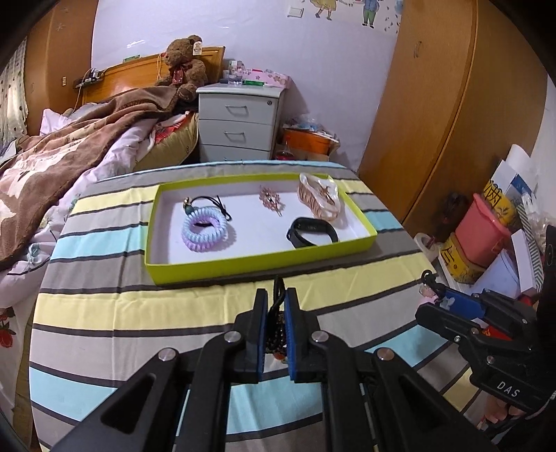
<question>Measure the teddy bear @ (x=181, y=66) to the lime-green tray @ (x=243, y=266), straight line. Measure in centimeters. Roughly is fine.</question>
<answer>~124 centimeters</answer>
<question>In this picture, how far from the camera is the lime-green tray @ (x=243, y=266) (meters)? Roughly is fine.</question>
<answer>It's 0.22 meters away.</answer>
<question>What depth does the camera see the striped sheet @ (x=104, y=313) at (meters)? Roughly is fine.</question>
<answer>0.16 meters.</answer>
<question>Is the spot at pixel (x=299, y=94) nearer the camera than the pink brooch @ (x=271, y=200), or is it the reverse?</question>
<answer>The pink brooch @ (x=271, y=200) is closer to the camera.</answer>
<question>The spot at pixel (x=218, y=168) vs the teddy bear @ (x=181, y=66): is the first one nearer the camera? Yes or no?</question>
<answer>yes</answer>
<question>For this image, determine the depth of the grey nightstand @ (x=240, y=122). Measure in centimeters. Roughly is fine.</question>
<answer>90 centimeters or so.</answer>
